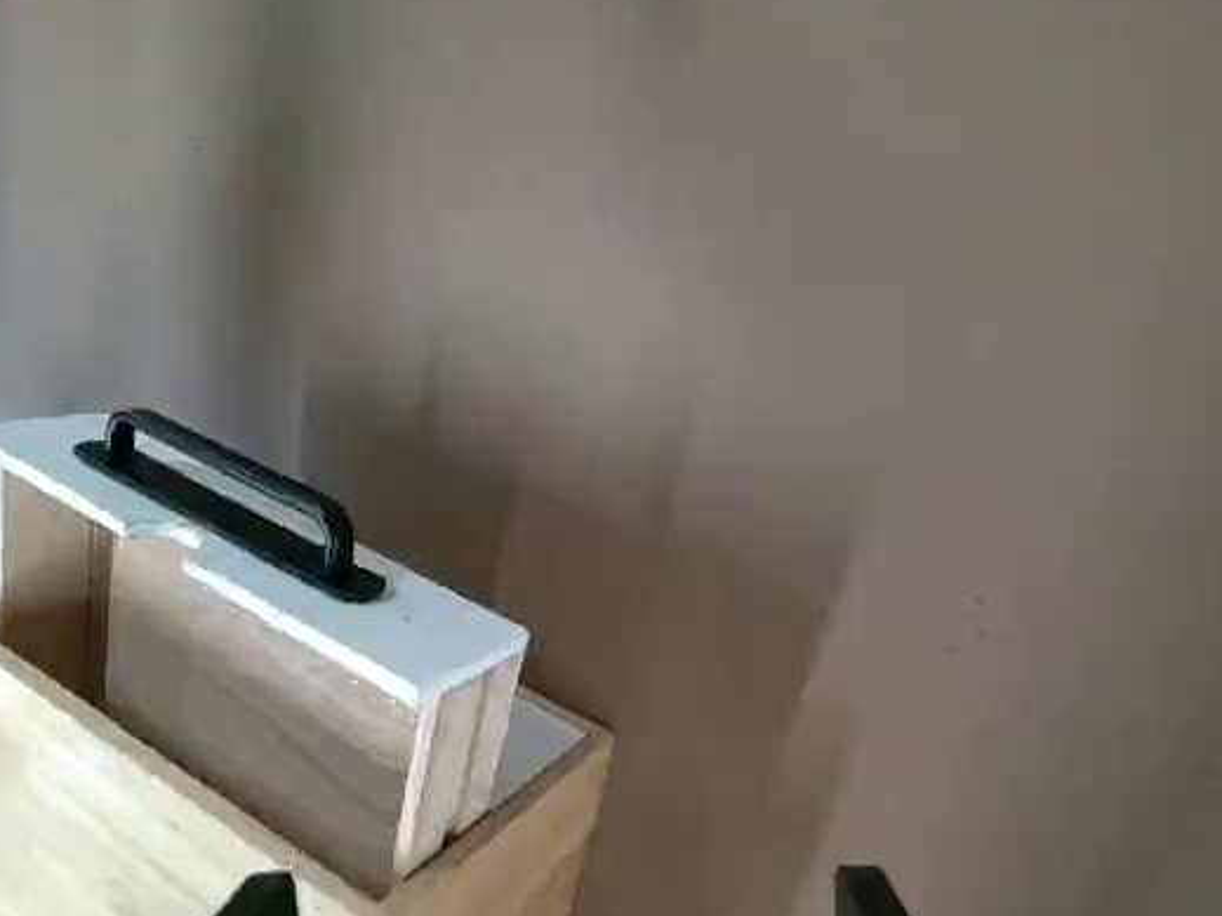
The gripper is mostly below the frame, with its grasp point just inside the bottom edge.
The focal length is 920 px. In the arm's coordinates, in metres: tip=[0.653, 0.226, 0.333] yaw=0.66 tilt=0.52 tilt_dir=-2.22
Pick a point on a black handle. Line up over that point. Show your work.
Black handle: at (326, 566)
Where the gripper would land: (941, 515)
Error right in the image ≈ -0.241 m
Error up in the image ≈ -0.015 m
Image right, in the arm's axes = (cos(yaw), sin(yaw)) = (cos(0.66), sin(0.66)) = (0.790, 0.613)
Image up, in the arm's axes = (-sin(yaw), cos(yaw)) = (-0.613, 0.790)
Move = error right * image right + error up * image up = -0.241 * (0.790, 0.613) + (-0.015) * (-0.613, 0.790) = (-0.181, -0.160) m
Goal = tip + move = (0.653, 0.226) + (-0.181, -0.160) = (0.472, 0.066) m
Length of the move = sqrt((-0.181)^2 + (-0.160)^2) = 0.242 m
Lined up before moving (within 0.02 m)? 0.242 >= 0.02, so no
